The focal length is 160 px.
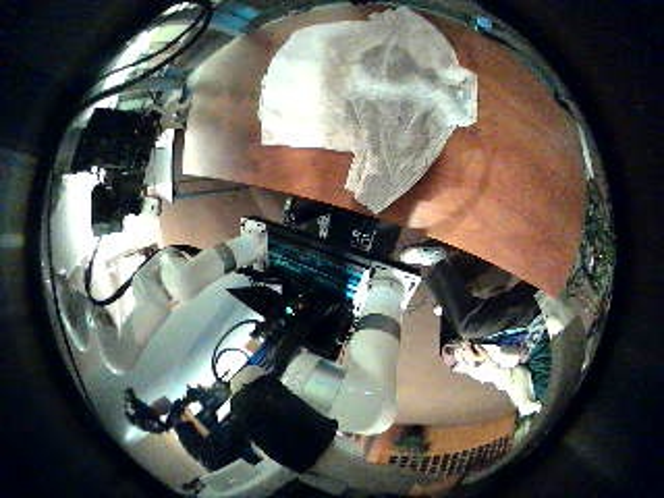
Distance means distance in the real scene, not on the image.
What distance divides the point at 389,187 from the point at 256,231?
43.0 centimetres

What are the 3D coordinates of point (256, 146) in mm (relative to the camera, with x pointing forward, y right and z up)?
(349, -185, 261)

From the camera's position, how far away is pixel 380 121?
216mm

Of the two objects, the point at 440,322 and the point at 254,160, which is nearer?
the point at 254,160

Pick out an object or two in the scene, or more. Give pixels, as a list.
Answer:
- crumpled white cloth garment (370,94)
- bare brown wooden table (509,187)

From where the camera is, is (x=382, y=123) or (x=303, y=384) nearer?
(x=303, y=384)

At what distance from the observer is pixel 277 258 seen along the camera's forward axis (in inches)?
20.46

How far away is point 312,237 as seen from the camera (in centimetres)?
45.4

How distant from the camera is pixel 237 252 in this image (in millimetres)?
426

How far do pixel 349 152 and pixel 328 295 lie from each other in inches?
15.73

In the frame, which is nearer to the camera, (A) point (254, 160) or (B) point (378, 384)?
(B) point (378, 384)

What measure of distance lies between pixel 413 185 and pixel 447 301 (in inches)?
25.70

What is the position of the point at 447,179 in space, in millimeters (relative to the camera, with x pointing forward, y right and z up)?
(217, 211, 114)

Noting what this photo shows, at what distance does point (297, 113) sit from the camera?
0.25 metres

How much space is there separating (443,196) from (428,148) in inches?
3.45

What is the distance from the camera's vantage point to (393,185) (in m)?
0.26

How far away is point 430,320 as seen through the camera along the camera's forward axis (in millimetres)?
1062

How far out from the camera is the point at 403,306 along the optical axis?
0.38 meters
